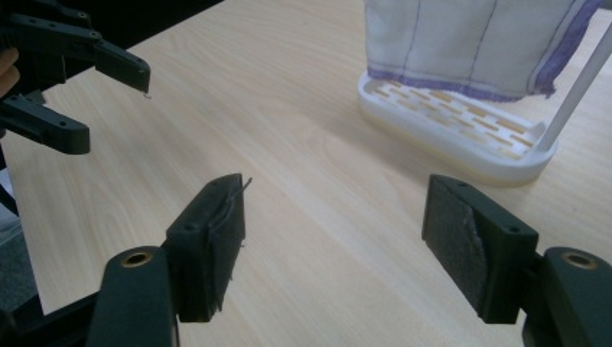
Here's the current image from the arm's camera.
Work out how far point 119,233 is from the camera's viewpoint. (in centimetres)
26.2 cm.
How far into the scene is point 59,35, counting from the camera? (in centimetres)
21.2 cm.
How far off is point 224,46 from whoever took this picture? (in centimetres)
42.9 cm.
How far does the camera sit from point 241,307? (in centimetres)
20.9 cm.
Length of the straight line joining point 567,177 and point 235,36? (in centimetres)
41.0 cm.
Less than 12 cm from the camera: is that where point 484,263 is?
Yes.
